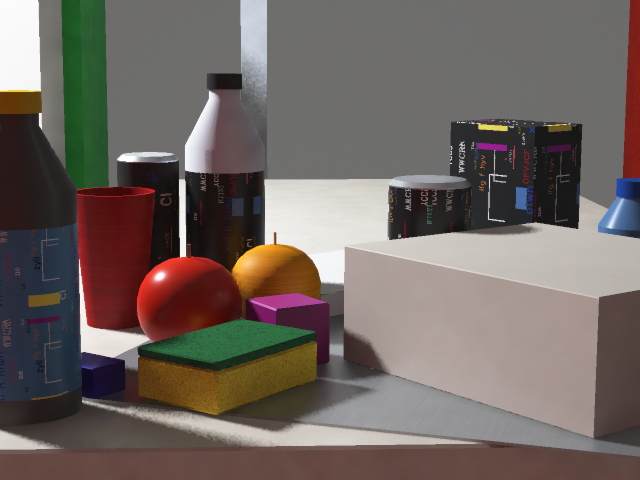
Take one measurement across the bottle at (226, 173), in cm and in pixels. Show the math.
Actual span ≈ 6.7 cm
Opposite edges: (185, 173), (264, 173)
Apparent span = 264 − 185 = 79 px
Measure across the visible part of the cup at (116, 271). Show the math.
Actual span ≈ 12.2 cm
Opposite edges: (116, 187), (116, 328)
Apparent span = 328 − 187 = 141 px
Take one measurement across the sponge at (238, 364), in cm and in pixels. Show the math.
Actual span ≈ 12.5 cm
Opposite edges: (138, 391), (316, 343)
Apparent span = √((316 − 138)² + (391 − 343)²) = 184 px
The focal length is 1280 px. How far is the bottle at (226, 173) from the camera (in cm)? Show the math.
Distance = focal length × actual span / apparent span = 1280 × 6.7 / 79 = 108.6 cm
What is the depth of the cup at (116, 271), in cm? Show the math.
Distance = focal length × actual span / apparent span = 1280 × 12.2 / 141 = 110.8 cm
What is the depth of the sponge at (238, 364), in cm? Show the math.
Distance = focal length × actual span / apparent span = 1280 × 12.5 / 184 = 87.0 cm
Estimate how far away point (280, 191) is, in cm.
198.6
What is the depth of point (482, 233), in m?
0.98
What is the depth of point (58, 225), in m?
0.77
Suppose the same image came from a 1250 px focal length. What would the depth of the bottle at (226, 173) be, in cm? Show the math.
Distance = focal length × actual span / apparent span = 1250 × 6.7 / 79 = 106.0 cm
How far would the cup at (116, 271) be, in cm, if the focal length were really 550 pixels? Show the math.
Distance = focal length × actual span / apparent span = 550 × 12.2 / 141 = 47.6 cm
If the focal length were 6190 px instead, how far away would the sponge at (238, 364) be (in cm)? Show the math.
Distance = focal length × actual span / apparent span = 6190 × 12.5 / 184 = 420.5 cm
